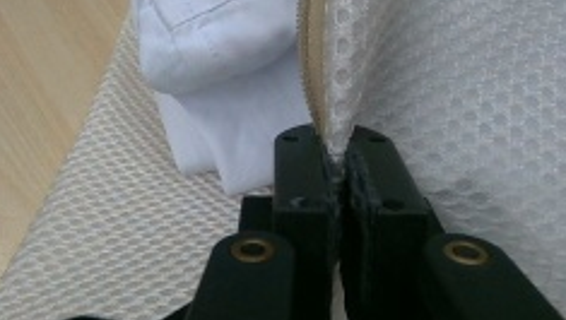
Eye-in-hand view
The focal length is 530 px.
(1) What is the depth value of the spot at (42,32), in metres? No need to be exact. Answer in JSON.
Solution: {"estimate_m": 0.22}
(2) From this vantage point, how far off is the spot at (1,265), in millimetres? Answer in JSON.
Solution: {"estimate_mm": 170}
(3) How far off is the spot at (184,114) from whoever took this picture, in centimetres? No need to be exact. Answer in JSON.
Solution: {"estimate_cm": 15}
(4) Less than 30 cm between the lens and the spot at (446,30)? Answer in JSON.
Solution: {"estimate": true}
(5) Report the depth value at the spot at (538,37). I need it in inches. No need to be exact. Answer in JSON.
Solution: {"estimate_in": 6}
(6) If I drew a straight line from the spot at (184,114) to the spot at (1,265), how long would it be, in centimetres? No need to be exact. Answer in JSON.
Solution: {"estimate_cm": 8}
